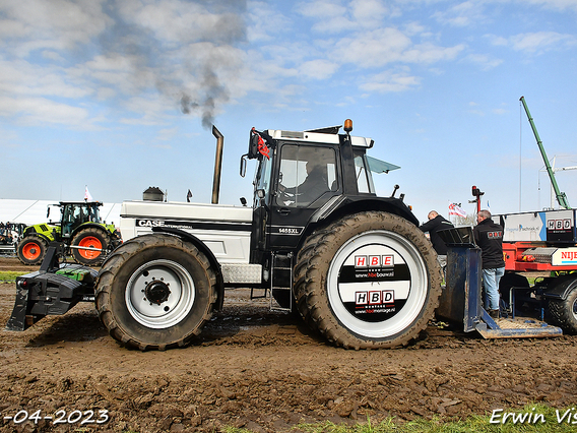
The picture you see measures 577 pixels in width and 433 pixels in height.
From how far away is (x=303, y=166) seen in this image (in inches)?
213

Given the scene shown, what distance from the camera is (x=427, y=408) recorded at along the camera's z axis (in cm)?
331

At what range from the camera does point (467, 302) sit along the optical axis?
5356 millimetres

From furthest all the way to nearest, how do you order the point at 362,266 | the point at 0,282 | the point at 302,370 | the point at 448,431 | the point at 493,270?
the point at 0,282, the point at 493,270, the point at 362,266, the point at 302,370, the point at 448,431

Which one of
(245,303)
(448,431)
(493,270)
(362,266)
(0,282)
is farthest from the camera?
(0,282)

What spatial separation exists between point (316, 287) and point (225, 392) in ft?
5.33

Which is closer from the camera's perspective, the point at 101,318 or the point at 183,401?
the point at 183,401

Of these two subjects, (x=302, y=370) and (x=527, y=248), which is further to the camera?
(x=527, y=248)

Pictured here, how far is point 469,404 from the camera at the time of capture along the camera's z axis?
11.1 ft

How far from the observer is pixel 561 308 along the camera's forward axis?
5949 mm

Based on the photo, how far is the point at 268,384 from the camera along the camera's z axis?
368 centimetres

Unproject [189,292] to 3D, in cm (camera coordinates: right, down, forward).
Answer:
(-113, 86, 473)

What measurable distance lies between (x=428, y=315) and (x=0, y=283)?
10.00 metres

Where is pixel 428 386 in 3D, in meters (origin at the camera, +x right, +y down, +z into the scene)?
(1.25, 1.52, 3.71)

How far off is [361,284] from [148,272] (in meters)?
2.46

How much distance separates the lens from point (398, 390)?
3607 mm

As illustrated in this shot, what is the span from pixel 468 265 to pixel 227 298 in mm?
5066

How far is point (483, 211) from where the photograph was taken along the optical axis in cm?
641

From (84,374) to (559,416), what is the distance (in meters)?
3.99

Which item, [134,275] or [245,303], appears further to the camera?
[245,303]

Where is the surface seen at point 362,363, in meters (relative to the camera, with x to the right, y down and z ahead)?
(0.77, 1.54, 4.34)

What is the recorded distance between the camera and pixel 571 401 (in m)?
3.53

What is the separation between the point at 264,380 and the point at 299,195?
7.92 ft
